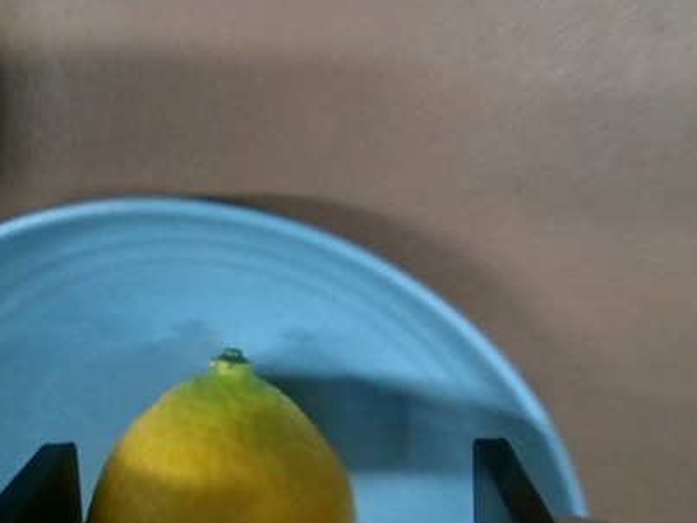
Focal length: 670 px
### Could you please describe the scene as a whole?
A yellow fruit resembling a lemon, green near its stem, rests on a light blue round dish that is only partly in view. The dish sits on a plain brownish surface, and shadows fall across both. Two dark gripper fingers appear at the bottom of the frame, one on either side of the fruit.

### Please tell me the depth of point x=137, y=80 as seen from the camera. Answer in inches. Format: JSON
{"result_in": 6.1}

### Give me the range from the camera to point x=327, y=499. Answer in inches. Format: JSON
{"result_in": 5.5}

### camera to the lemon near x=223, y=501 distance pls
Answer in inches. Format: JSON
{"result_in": 5.0}

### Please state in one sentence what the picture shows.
The picture shows a yellow lemon with a greenish stem end on a round blue dish, with two dark gripper fingers visible at the lower edge.

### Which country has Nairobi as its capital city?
Nairobi is the capital city of Kenya.

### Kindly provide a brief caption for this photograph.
Lemon on a blue dish

